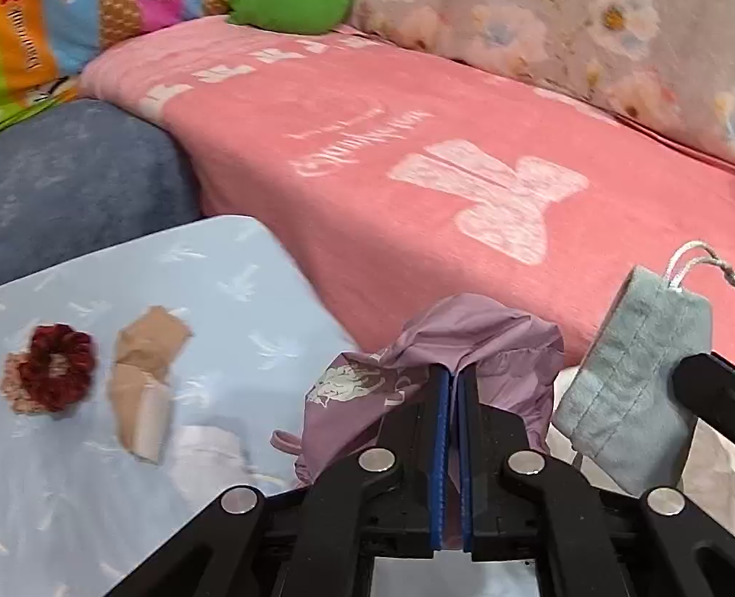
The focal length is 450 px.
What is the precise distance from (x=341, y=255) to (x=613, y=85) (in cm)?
74.3

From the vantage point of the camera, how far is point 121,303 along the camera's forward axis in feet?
1.332

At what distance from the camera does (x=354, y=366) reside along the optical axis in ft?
0.482

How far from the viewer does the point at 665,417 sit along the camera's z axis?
4.93 inches

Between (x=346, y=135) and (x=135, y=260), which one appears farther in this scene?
(x=346, y=135)

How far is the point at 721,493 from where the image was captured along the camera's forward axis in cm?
30.1

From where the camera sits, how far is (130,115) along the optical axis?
717 millimetres

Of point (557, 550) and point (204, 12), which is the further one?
point (204, 12)

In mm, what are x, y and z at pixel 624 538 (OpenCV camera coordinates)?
(41, 43, 59)

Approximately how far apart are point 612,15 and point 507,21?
0.818 feet

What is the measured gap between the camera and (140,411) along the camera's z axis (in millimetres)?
293

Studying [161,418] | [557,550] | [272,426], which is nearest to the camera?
[557,550]

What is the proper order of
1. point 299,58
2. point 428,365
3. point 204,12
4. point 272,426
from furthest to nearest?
point 204,12, point 299,58, point 272,426, point 428,365

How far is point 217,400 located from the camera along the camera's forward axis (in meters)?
0.350

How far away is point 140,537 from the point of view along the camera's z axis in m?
0.257

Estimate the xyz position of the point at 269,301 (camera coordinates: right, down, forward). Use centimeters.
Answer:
(-9.8, 0.3, 43.5)

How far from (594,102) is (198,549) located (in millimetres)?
1073

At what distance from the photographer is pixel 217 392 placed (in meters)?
0.356

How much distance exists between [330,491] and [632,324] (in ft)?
0.366

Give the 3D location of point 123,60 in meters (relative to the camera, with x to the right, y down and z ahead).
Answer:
(-0.561, -0.484, 0.763)

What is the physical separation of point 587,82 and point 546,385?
0.972m

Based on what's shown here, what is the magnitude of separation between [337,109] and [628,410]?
65.7cm

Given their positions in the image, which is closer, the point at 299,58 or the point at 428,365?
the point at 428,365
